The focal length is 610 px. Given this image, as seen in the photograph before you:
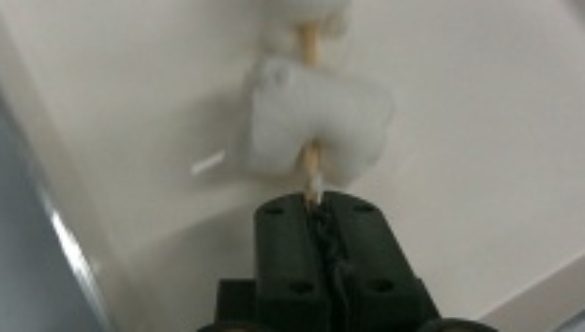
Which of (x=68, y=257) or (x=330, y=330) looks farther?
(x=68, y=257)

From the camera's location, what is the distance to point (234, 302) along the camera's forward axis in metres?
0.09

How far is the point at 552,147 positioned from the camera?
0.15 meters

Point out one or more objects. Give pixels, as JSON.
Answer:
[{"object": "thin wooden skewer", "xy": [310, 181]}]

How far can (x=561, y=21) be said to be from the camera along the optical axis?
0.17 meters

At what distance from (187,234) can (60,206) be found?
0.084 ft

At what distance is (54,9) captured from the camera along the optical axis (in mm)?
135

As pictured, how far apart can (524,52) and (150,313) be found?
0.11 metres

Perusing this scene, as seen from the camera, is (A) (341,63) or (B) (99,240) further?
(A) (341,63)

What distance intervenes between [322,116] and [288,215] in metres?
0.02

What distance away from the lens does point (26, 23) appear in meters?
0.13

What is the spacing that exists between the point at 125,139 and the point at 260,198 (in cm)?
3.0

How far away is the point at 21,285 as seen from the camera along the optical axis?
108 mm

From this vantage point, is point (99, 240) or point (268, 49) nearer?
point (99, 240)

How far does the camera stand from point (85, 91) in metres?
0.13

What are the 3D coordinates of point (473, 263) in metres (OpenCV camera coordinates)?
(0.038, 0.021, 0.130)

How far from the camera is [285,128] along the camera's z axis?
0.09 meters

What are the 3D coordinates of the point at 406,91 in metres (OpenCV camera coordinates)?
(0.026, -0.017, 0.147)
